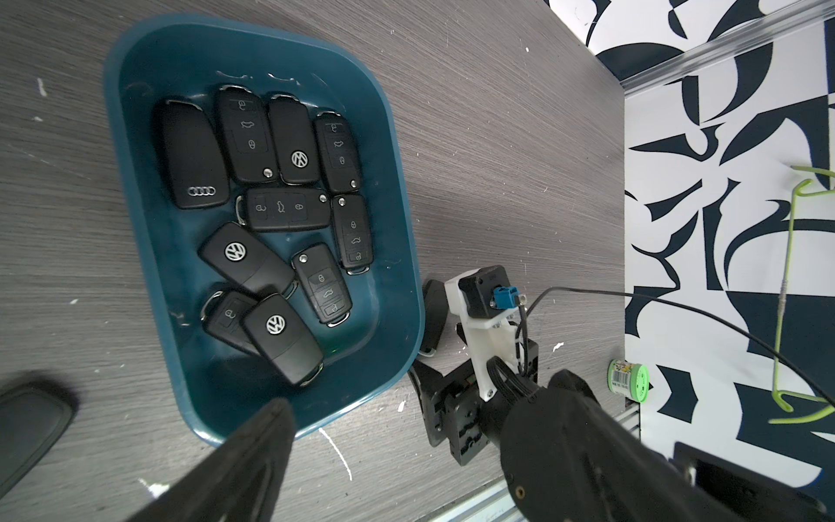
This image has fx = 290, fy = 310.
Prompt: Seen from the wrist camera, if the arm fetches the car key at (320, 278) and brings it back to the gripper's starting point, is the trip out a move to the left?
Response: yes

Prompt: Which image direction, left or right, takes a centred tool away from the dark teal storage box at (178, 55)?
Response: right

